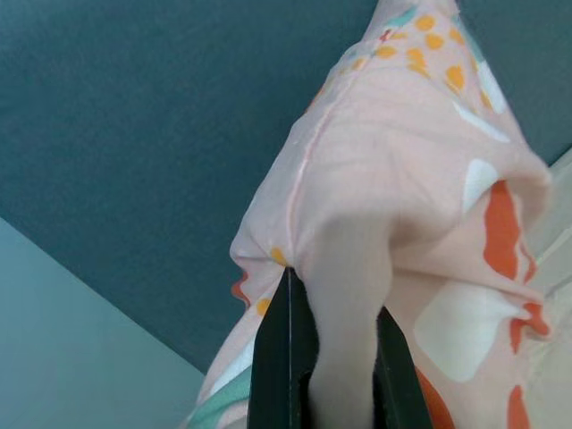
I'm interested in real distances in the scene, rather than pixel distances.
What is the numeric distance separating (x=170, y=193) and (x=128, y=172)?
0.121ft

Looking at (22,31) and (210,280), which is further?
(210,280)

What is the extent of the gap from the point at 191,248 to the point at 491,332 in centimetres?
25.3

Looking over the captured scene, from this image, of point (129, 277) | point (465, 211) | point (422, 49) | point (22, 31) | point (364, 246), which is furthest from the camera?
point (129, 277)

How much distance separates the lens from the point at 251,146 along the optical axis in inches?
12.50

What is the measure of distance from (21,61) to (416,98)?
0.779 feet

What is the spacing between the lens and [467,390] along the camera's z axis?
11.9 cm

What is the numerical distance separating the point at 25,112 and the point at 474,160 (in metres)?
0.26

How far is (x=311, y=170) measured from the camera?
0.09 meters

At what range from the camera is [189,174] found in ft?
0.99

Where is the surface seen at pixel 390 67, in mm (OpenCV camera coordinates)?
(38, -53, 134)

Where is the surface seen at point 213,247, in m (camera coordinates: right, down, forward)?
(-0.068, 0.034, 0.337)

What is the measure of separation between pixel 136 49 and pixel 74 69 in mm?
42

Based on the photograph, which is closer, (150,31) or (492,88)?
(492,88)

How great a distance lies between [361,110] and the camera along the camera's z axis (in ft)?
0.36

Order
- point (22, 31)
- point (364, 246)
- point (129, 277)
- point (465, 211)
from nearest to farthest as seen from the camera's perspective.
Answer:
point (364, 246) → point (465, 211) → point (22, 31) → point (129, 277)

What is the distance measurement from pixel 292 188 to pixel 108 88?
216 millimetres

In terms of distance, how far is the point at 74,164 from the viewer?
0.849 ft

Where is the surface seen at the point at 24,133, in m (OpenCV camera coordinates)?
(-0.173, -0.051, 0.238)

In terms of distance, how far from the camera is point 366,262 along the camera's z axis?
2.73 inches

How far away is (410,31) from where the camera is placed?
0.534ft

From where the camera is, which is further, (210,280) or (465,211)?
(210,280)

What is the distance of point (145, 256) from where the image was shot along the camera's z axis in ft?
1.02
